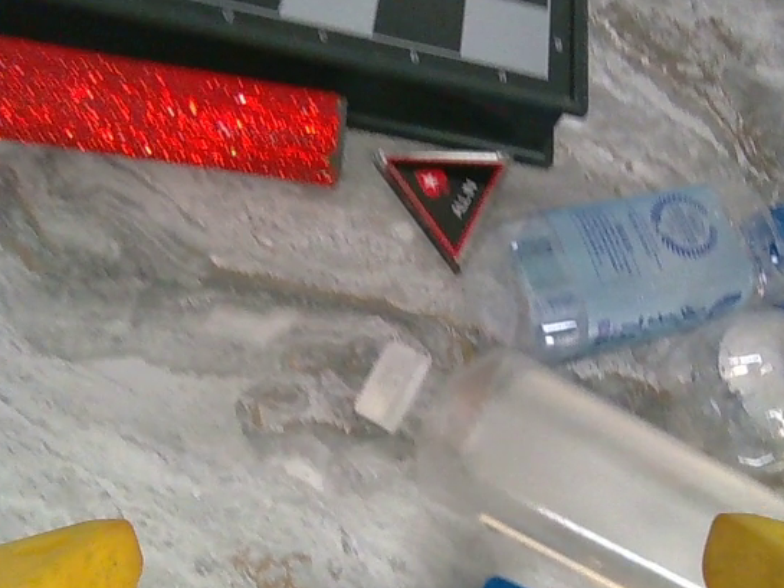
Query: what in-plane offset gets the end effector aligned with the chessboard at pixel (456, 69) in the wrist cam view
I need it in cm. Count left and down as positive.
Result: (-1.6, -7.1)
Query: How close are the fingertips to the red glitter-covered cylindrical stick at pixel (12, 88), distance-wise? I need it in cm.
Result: 23.1
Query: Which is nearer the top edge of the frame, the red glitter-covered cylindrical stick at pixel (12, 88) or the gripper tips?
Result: the red glitter-covered cylindrical stick at pixel (12, 88)
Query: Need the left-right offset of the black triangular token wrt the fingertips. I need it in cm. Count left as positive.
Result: -1.2
